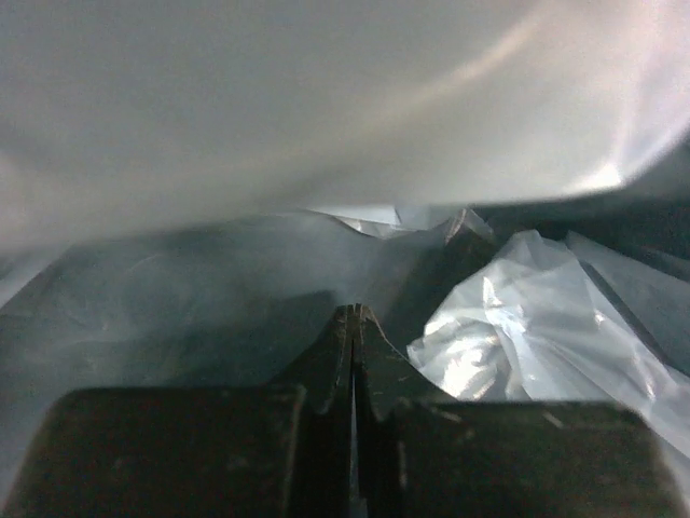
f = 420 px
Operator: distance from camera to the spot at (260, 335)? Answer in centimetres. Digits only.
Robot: 16.3
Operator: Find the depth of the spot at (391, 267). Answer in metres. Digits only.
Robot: 0.174
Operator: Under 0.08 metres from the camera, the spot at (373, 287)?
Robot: no
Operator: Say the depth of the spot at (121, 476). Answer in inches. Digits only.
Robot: 1.2
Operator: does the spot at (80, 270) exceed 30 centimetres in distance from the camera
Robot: no
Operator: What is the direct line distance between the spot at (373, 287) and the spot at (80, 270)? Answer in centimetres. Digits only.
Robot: 10.8
